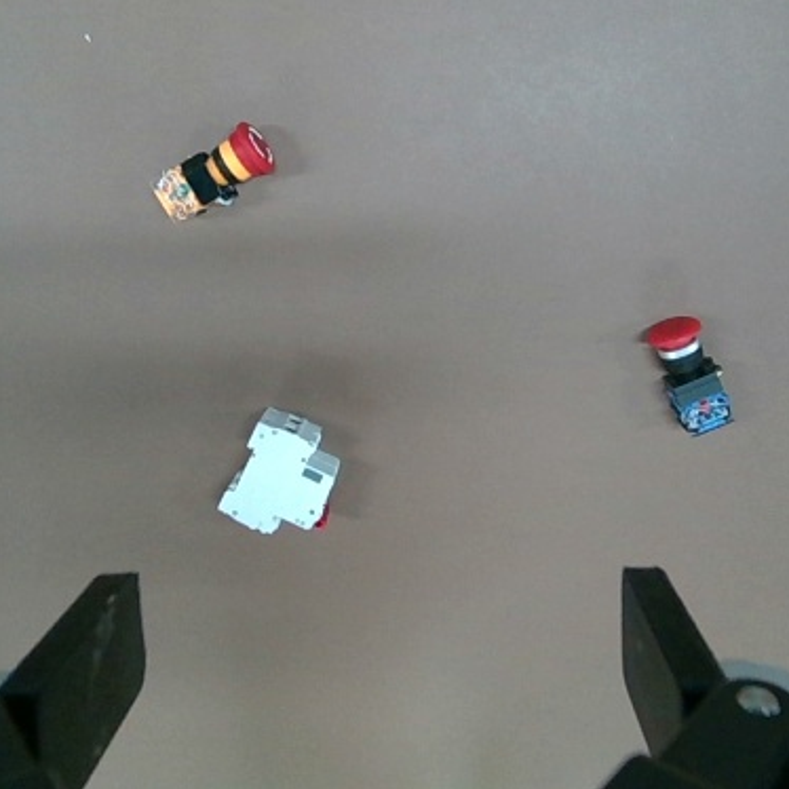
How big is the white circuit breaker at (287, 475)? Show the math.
Physical size ≈ 8.5 cm
Endpoints: (261, 533), (312, 422)
Size in the image = √((312 − 261)² + (533 − 422)²) = 122 px
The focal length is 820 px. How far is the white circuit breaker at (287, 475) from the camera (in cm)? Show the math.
Depth = focal length × physical size / size in the image = 820 × 8.5 / 122 = 57.1 cm
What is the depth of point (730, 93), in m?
0.550
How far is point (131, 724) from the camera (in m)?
0.639
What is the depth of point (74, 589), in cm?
62.1
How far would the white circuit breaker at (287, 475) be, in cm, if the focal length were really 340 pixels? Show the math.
Depth = focal length × physical size / size in the image = 340 × 8.5 / 122 = 23.7 cm
